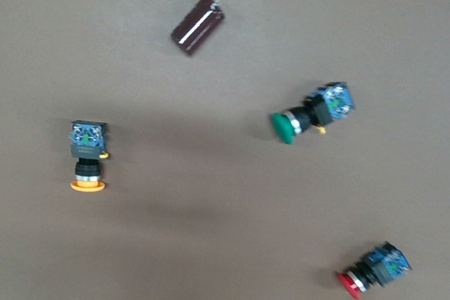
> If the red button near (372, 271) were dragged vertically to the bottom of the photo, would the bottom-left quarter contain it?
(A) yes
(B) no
B
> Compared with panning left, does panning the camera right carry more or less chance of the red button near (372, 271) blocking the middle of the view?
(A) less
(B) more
B
